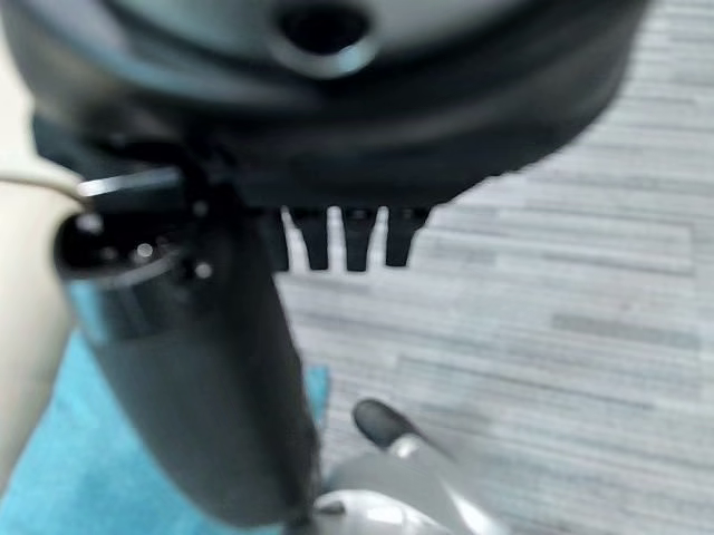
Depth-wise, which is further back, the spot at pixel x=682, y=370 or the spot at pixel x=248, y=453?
The spot at pixel x=682, y=370

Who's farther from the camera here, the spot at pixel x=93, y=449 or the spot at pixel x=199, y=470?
The spot at pixel x=93, y=449

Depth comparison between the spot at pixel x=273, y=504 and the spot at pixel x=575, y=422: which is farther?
The spot at pixel x=575, y=422

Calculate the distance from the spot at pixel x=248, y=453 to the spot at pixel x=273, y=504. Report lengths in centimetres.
2.4 cm

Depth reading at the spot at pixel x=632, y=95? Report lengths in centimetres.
68.8 cm

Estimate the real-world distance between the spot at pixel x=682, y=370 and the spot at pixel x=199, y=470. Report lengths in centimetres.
70.5 cm

